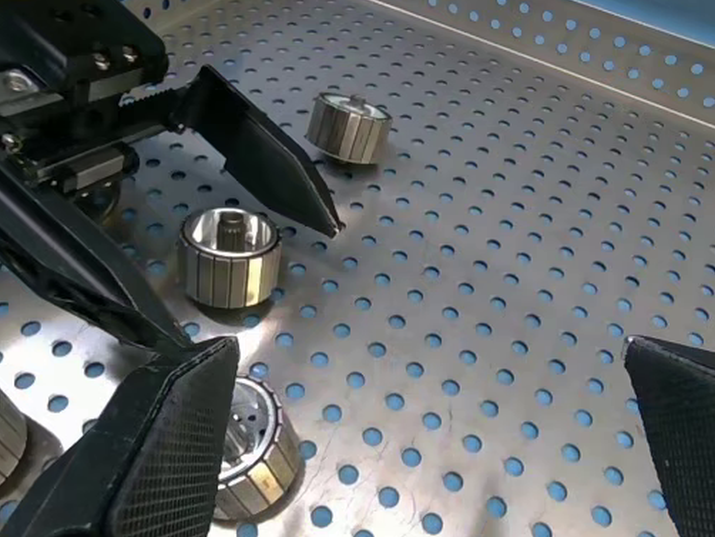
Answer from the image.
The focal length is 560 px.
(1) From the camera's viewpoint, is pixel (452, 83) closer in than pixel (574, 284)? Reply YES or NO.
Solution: NO
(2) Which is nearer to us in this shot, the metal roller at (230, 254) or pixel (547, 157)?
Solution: metal roller at (230, 254)
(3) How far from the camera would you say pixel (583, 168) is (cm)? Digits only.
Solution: 29.4
